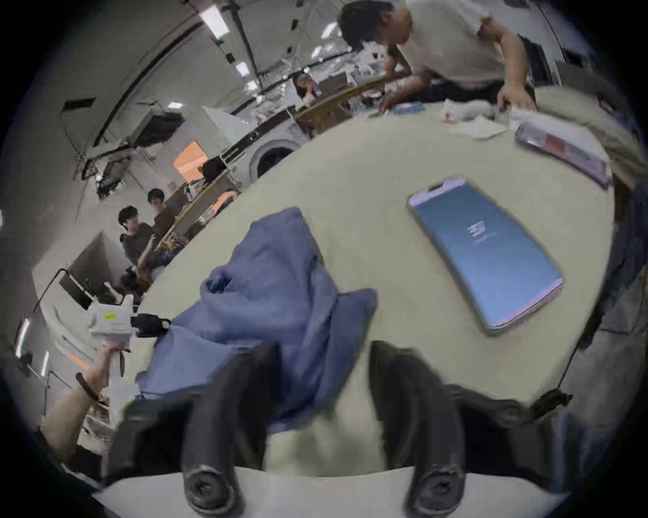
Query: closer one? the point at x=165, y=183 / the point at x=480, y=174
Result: The point at x=480, y=174, by the look of it.
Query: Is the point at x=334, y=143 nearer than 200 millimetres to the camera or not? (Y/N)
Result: N.
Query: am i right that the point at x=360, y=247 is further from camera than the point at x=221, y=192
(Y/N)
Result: N.
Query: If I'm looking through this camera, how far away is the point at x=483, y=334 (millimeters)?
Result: The point at x=483, y=334 sits about 82 millimetres away.
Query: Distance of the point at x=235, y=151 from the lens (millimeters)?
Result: It's 1144 millimetres away.
